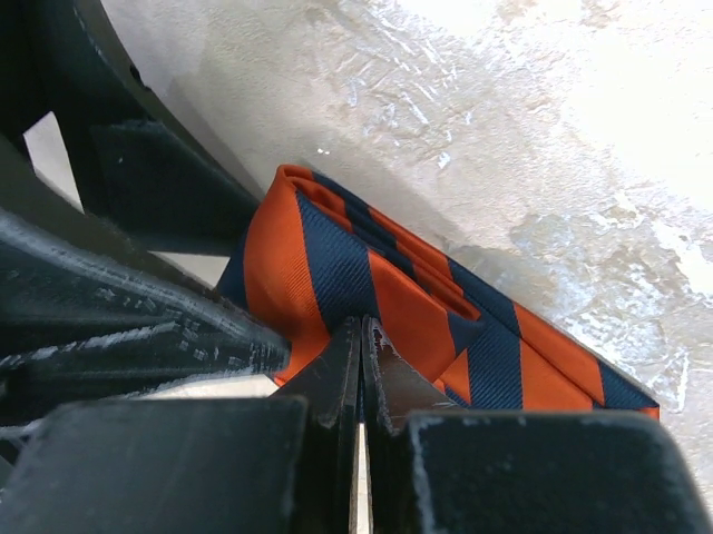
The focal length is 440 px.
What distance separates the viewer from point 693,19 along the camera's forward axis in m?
0.12

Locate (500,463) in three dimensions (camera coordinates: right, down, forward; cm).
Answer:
(1.0, 1.3, 3.1)

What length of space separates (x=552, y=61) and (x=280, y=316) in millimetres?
118

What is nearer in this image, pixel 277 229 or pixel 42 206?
pixel 42 206

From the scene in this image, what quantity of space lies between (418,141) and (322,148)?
0.04 meters

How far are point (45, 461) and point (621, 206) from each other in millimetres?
156

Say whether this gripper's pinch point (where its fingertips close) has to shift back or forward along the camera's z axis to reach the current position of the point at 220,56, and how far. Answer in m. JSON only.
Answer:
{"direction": "forward", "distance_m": 0.020}

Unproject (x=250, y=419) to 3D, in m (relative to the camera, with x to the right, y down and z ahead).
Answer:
(-0.009, 0.011, 0.033)

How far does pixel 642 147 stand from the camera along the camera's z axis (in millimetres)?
133

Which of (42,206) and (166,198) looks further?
(166,198)

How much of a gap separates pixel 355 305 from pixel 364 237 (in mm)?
30

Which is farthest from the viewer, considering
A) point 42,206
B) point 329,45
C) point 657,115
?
point 329,45

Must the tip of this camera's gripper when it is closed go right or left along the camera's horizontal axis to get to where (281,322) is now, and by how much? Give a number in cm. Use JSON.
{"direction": "left", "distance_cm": 2.7}

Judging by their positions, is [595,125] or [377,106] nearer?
[595,125]

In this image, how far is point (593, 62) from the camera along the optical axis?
0.428 feet

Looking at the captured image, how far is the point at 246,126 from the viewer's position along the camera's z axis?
175 millimetres

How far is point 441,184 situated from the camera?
0.514ft

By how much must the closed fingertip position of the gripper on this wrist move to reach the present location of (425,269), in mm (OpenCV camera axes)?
(23, -19, 12)

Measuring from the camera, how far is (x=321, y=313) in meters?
0.14

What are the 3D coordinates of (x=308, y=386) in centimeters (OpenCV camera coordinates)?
(-1.1, 2.2, 8.7)

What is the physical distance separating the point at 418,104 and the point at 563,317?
9.2 cm

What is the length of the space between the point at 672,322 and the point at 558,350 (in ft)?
0.12

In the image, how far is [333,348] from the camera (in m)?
0.11

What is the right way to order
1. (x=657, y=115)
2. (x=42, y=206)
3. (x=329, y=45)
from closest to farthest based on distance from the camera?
(x=42, y=206)
(x=657, y=115)
(x=329, y=45)

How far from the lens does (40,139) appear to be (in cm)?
21.1

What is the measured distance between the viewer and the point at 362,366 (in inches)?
3.99

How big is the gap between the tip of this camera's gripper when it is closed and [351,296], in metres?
0.01
